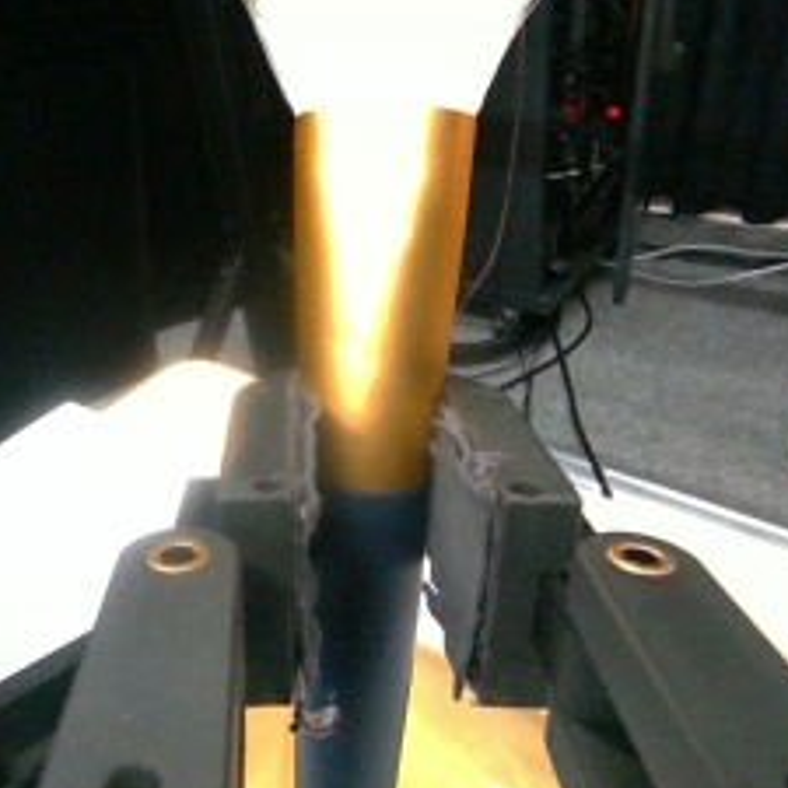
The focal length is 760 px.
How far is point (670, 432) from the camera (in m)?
1.310
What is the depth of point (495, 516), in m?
0.076
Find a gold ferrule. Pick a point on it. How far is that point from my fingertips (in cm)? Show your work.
Where the fingertips would meet: pixel (349, 450), depth ≈ 11.2 cm
Gold ferrule: pixel (379, 155), depth ≈ 8.3 cm
Forward = object depth − fingertip depth = 8.3 − 11.2 = -2.9 cm
Right of the fingertips ≈ 0.1 cm
Down from the fingertips ≈ -3.4 cm
Straight-line distance = √(forward² + right² + down²) = √((-2.9)² + 0.1² + (-3.4)²) = 4.5 cm
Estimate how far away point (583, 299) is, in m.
1.699
